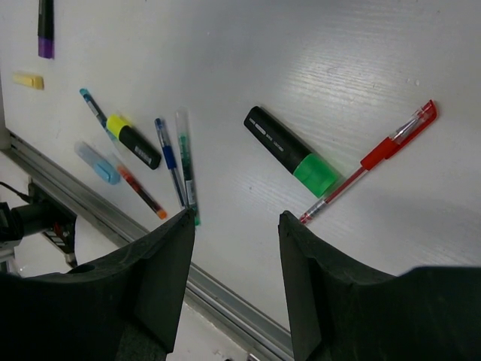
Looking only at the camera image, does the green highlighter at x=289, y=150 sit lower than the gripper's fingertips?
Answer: No.
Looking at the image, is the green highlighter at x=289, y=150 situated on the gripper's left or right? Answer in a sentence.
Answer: In the photo, the green highlighter at x=289, y=150 is found to the right of the gripper.
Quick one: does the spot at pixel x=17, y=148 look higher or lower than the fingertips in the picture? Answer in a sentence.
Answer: The spot at pixel x=17, y=148 is higher in the picture.
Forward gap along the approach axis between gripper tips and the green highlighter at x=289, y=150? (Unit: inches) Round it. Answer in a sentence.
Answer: In the pointing direction, the distance still to close between the jaws and the green highlighter at x=289, y=150 is 4 inches.
